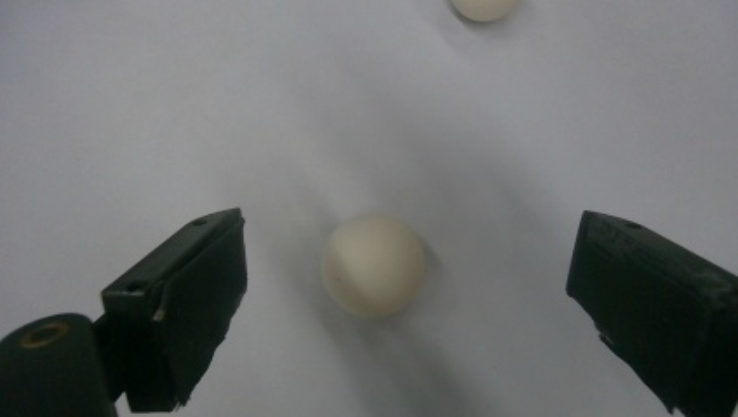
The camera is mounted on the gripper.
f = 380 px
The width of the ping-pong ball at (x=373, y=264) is 4 centimetres.
